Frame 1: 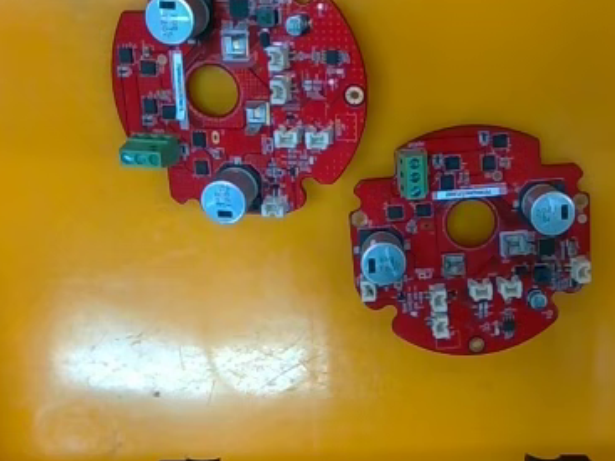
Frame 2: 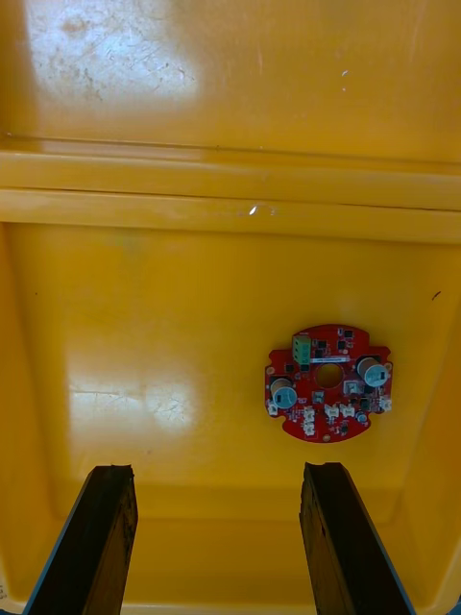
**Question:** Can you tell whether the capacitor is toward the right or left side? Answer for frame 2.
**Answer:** right

